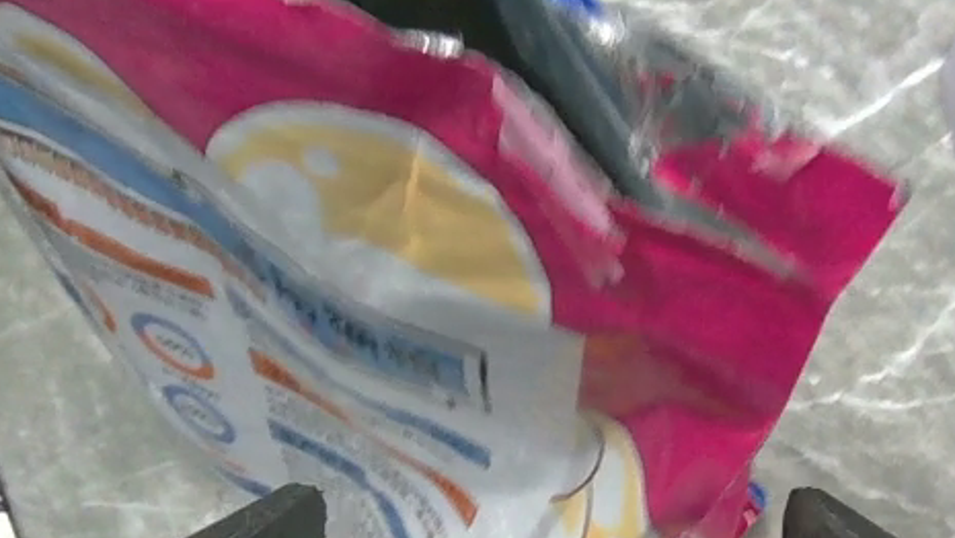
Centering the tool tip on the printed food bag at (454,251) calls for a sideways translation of 0.5 inches to the left.
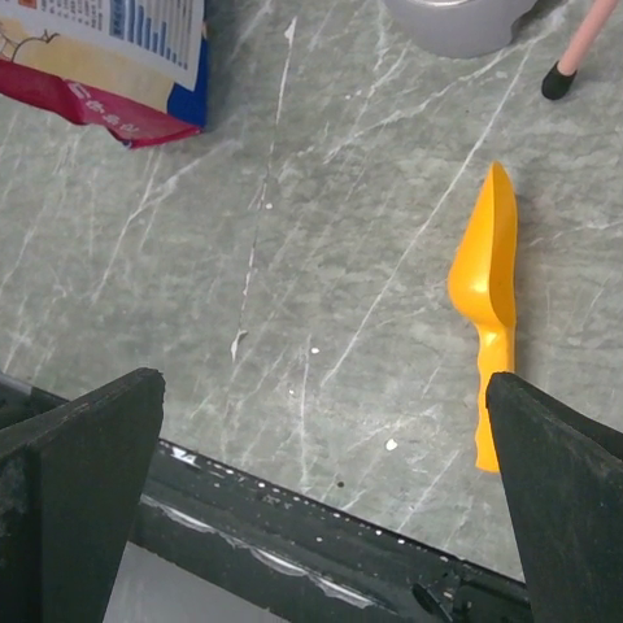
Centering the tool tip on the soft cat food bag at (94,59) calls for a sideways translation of 7.3 inches to the left.
